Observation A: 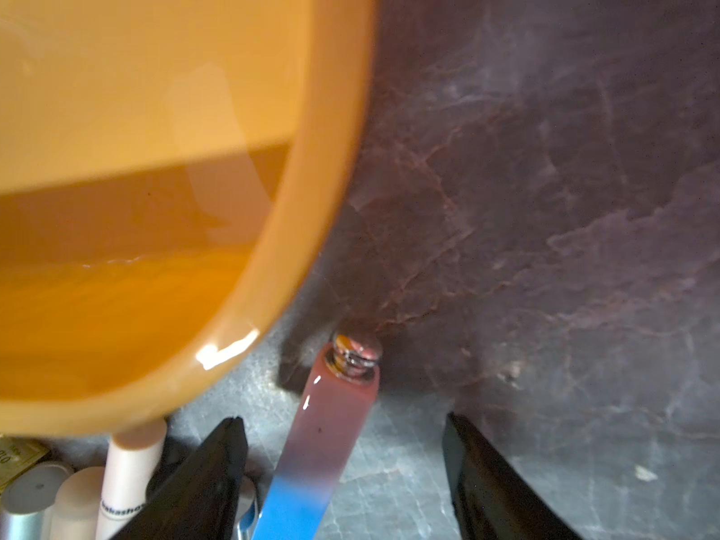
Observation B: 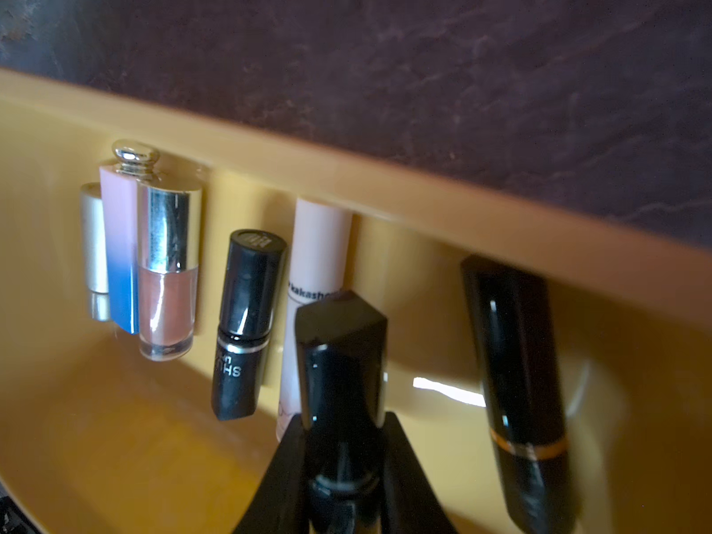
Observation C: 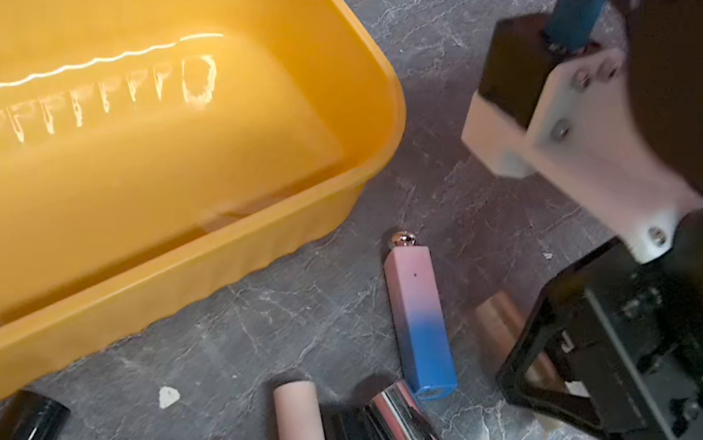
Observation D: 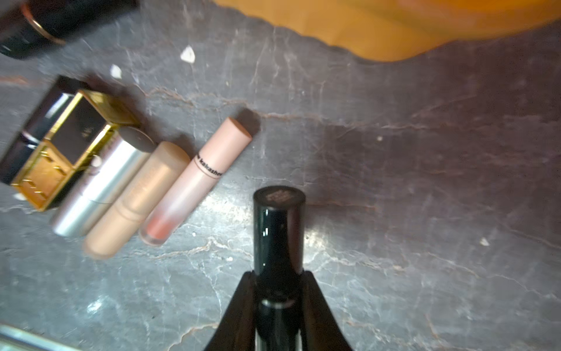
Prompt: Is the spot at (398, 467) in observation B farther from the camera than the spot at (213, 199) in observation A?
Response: No.

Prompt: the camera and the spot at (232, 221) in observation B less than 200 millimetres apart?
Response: Yes.

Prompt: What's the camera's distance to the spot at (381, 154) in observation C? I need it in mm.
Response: About 232 millimetres.

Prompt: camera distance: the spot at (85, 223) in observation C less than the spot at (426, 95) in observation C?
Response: Yes.

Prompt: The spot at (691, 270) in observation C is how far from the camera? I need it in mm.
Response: About 149 millimetres.

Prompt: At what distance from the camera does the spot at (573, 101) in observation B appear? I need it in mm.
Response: About 79 millimetres.

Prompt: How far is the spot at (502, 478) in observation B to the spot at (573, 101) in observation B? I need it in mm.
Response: About 100 millimetres.

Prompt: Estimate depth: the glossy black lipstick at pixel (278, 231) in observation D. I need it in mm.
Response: About 69 millimetres.

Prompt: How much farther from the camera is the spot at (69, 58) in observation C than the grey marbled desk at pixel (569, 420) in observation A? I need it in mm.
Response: 194 millimetres.

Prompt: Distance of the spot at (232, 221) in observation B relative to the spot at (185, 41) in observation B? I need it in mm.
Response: About 67 millimetres.

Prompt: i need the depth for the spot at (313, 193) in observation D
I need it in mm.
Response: About 131 millimetres.

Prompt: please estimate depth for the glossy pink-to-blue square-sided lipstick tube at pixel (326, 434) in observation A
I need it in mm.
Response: About 90 millimetres.

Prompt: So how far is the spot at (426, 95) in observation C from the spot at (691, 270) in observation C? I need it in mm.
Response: About 233 millimetres.

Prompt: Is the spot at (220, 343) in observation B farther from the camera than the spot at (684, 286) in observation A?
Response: Yes.

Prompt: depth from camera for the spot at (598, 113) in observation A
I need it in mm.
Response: About 84 millimetres.

